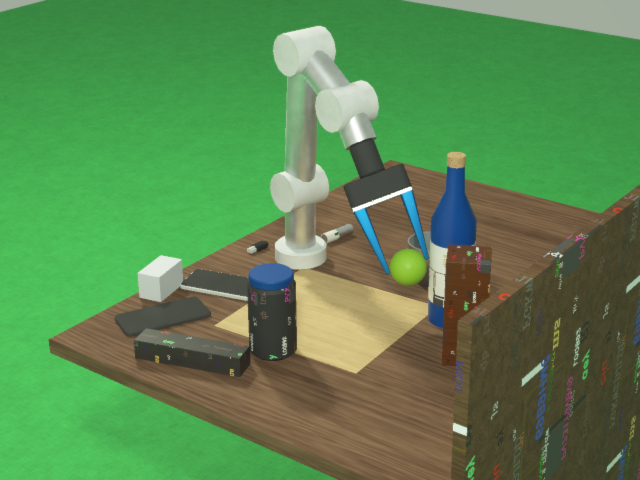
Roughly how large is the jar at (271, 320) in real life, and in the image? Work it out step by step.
Real size: about 15.7 cm
Edge pixels: (270, 263), (273, 360)
Size in the image = sqrt((273 - 270)^2 + (360 - 263)^2) = 97 px
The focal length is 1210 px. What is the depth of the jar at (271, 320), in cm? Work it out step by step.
Depth = focal length * real size / size in the image = 1210 * 15.7 / 97 = 195.8 cm
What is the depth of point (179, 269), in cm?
219.4
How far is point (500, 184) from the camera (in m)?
4.574
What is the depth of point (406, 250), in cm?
203.3
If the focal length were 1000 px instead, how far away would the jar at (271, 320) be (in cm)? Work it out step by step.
Depth = focal length * real size / size in the image = 1000 * 15.7 / 97 = 161.9 cm
